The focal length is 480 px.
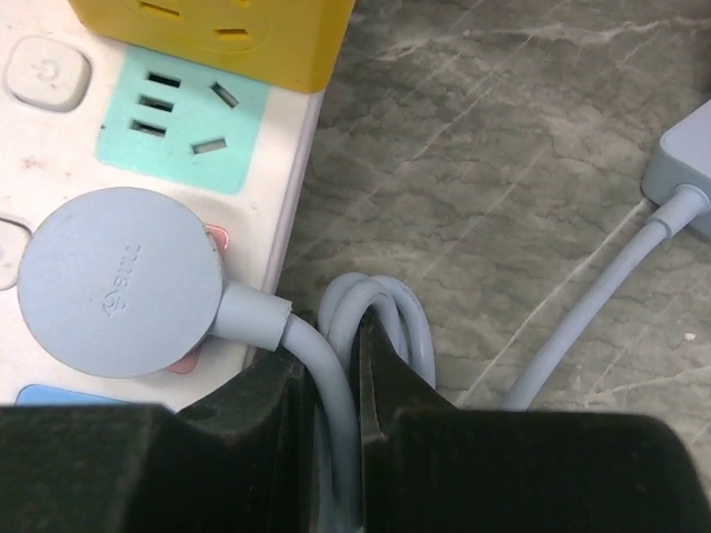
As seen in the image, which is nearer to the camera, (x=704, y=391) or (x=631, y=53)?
(x=704, y=391)

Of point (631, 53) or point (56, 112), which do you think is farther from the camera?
point (631, 53)

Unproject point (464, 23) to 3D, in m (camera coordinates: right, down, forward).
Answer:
(0.045, -0.099, 0.195)

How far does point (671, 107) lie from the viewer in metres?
0.200

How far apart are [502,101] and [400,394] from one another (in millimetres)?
148

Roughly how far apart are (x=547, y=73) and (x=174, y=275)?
0.567ft

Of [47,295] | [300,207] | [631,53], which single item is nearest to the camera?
[47,295]

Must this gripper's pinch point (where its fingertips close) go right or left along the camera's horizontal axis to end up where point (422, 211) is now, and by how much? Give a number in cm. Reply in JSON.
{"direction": "right", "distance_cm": 2.9}

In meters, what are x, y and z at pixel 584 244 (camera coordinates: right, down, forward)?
(0.089, -0.008, 0.185)

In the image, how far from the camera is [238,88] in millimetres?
119

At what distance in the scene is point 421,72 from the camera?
0.190 m

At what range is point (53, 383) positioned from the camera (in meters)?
0.111

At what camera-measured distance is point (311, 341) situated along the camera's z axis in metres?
0.105

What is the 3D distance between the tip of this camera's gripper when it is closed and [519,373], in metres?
0.071

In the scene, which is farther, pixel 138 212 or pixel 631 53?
pixel 631 53

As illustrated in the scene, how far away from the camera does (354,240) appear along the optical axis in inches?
6.90

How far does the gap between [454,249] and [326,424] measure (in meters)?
0.091

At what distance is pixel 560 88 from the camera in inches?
7.70

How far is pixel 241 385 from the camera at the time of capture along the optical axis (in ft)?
0.291

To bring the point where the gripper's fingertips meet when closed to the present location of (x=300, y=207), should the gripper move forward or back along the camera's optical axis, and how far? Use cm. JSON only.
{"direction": "forward", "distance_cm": 2.6}

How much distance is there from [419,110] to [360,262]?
0.065m

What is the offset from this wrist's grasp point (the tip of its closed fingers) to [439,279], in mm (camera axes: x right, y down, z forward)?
(35, -13, 27)

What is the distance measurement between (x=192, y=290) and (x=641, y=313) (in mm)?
168

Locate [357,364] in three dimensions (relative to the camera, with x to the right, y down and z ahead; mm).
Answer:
(0, 24, 116)

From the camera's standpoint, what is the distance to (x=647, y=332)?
0.597 ft

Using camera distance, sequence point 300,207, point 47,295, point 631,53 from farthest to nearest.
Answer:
point 631,53
point 300,207
point 47,295

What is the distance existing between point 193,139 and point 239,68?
2.0 centimetres
